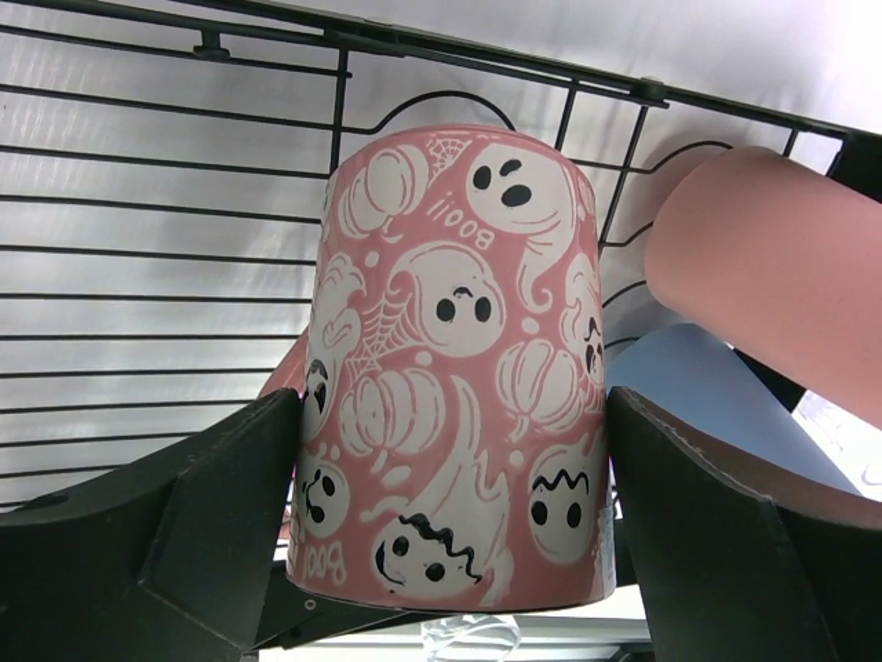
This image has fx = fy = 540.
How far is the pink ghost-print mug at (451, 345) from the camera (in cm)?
10.9
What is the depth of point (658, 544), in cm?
10.8
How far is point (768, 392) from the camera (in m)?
0.266
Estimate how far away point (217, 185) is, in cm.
18.9
